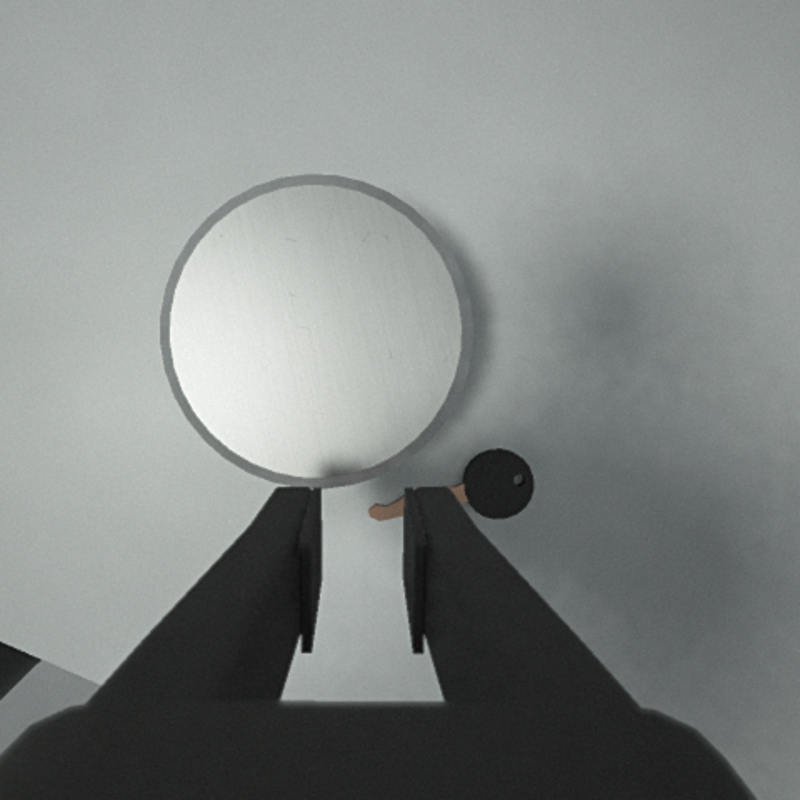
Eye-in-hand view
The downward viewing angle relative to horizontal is 83 degrees.
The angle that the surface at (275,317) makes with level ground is 0 degrees.
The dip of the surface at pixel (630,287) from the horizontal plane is 0 degrees.
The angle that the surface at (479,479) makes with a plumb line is 90 degrees.
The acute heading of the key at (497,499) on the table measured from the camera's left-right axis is 21 degrees.
